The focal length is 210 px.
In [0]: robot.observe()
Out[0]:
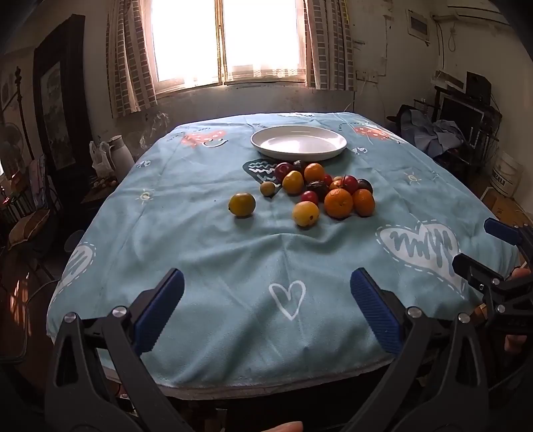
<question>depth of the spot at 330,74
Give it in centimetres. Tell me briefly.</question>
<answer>Roughly 95.8 cm.</answer>
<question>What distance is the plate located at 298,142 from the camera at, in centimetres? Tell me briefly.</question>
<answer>54.5 cm or so.</answer>
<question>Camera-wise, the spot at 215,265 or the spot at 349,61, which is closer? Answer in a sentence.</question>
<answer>It's the spot at 215,265.</answer>
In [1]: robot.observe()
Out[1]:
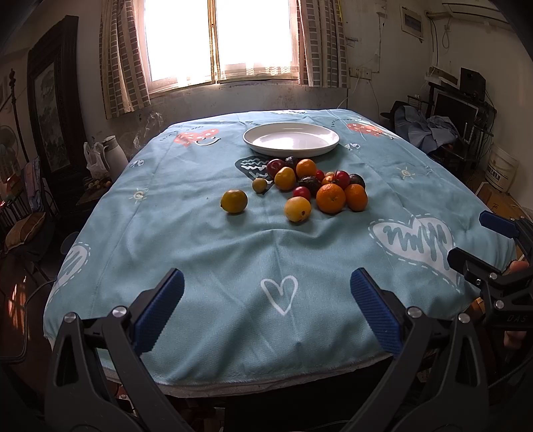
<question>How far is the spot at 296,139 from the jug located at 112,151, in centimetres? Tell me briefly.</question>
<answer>Roughly 96.0 cm in a straight line.</answer>
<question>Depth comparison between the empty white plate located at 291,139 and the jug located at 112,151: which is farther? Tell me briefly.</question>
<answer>The jug.</answer>
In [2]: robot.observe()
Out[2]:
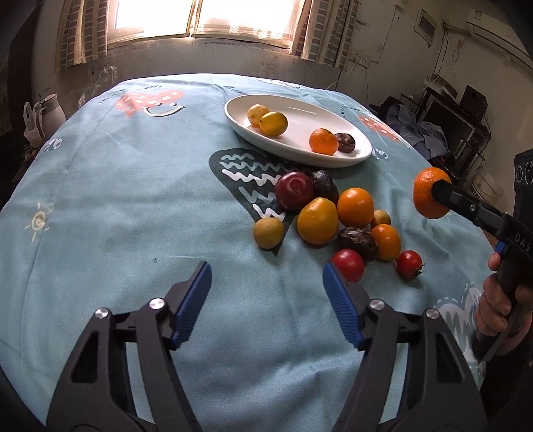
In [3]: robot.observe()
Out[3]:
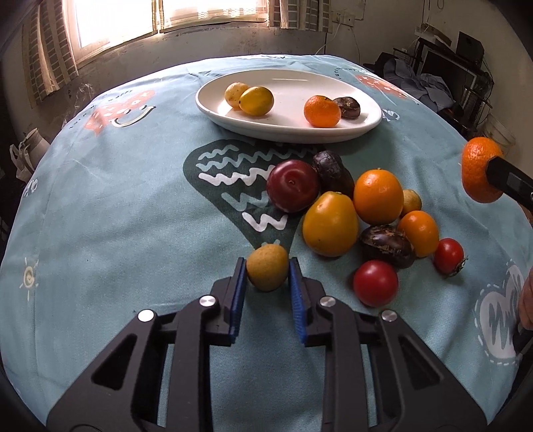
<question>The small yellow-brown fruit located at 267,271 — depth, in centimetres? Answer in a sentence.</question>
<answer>It's about 10.8 cm away.</answer>
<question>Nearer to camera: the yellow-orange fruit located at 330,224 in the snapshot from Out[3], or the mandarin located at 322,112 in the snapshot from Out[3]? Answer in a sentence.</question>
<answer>It looks like the yellow-orange fruit is nearer.</answer>
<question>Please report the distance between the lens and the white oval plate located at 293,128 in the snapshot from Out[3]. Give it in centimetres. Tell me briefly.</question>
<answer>Approximately 16.4 cm.</answer>
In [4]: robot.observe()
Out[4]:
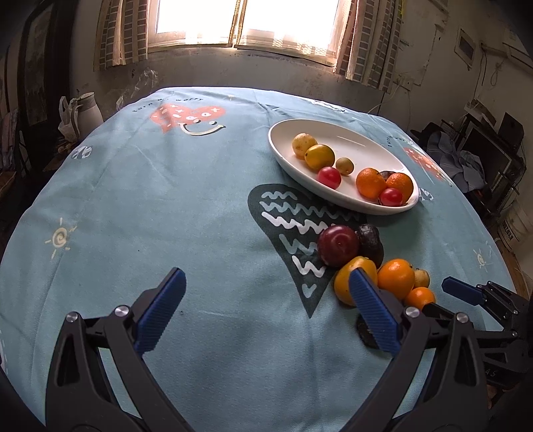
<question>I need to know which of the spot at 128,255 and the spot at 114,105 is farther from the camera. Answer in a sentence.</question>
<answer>The spot at 114,105 is further away.</answer>
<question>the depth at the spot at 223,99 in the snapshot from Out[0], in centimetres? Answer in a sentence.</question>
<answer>The depth is 117.5 cm.</answer>
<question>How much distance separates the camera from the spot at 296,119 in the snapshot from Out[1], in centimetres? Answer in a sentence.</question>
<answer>The camera is 68.6 cm from the spot at 296,119 in the snapshot from Out[1].</answer>
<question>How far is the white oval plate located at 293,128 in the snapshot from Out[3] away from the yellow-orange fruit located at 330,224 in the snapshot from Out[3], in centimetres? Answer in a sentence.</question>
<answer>It comes to 9.3 cm.</answer>
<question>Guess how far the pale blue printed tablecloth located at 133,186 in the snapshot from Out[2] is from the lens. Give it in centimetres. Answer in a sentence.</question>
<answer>It's roughly 17.7 cm from the lens.</answer>
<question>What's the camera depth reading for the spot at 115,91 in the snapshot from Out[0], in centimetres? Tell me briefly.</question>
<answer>Somewhere near 83.5 cm.</answer>
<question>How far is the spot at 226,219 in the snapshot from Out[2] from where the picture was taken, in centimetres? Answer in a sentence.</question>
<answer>I'd estimate 18.0 cm.</answer>
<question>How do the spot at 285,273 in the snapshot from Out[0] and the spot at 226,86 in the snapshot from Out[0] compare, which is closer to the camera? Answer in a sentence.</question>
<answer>It looks like the spot at 285,273 in the snapshot from Out[0] is nearer.</answer>
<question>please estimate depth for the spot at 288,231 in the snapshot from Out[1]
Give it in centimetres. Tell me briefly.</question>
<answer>Roughly 27.4 cm from the viewpoint.</answer>
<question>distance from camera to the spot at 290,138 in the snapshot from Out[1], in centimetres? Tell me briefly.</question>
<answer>Estimated at 54.9 cm.</answer>
